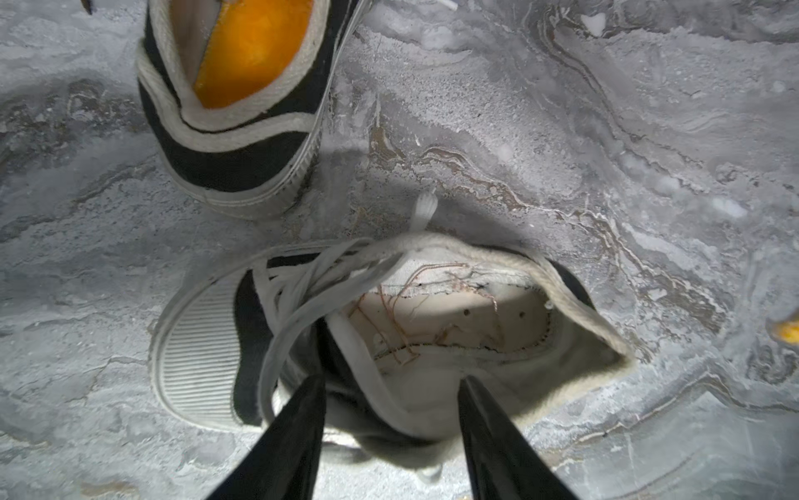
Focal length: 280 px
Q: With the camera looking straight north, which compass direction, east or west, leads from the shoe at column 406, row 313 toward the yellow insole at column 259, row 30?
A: West
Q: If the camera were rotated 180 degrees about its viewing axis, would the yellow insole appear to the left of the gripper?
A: No
